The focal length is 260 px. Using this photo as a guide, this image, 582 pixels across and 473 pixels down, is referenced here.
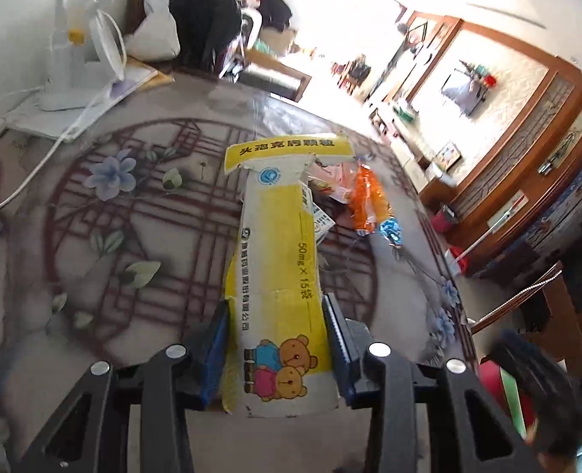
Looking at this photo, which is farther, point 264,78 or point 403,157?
point 403,157

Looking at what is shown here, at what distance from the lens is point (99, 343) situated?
159mm

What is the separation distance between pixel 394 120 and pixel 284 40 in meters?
1.80

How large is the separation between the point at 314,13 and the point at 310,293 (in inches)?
185.84

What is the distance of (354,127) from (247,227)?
3.41 metres

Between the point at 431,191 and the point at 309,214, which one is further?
the point at 431,191

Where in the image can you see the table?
[67, 351]

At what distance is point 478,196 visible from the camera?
83.63 inches

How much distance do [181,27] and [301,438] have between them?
863 millimetres

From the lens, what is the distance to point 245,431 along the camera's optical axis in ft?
0.56

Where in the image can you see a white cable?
(45, 159)

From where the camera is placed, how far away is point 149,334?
186 millimetres

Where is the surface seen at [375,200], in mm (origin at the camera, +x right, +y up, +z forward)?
(124, 52, 371)

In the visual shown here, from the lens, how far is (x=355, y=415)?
21.7cm

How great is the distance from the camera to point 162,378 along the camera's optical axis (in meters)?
0.06

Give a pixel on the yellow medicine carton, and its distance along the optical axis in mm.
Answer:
(277, 266), 112 mm

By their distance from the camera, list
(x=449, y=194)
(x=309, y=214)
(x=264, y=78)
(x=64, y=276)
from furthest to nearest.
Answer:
1. (x=449, y=194)
2. (x=264, y=78)
3. (x=64, y=276)
4. (x=309, y=214)

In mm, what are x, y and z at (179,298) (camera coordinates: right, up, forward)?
(-100, -56, 219)

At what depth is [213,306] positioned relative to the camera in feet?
0.75

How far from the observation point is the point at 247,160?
14.6cm
